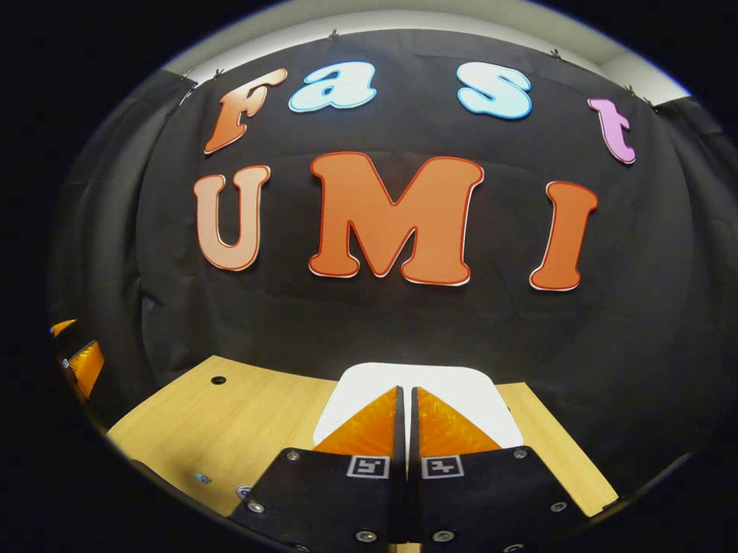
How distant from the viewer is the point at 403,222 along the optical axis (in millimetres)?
486

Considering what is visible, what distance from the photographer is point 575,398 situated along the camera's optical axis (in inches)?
20.66

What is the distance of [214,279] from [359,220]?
1.571 feet

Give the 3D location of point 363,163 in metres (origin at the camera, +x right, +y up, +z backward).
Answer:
(-0.020, 0.268, -0.466)

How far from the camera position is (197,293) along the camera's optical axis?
0.65 metres

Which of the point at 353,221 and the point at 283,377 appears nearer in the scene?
the point at 353,221

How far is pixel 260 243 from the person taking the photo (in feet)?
1.83

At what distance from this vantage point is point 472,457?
5.8 cm

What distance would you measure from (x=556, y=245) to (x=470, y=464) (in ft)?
1.92

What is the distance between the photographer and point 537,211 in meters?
0.44

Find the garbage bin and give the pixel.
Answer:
(364, 380)

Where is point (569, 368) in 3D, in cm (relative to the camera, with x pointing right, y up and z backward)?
(60.9, -32.7, -52.2)

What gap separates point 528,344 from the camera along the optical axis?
1.749 feet

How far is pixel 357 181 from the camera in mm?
476

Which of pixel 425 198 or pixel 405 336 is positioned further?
pixel 405 336

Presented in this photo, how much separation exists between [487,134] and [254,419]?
3.039 ft

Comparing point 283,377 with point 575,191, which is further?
point 283,377

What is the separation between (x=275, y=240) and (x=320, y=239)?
0.12 meters
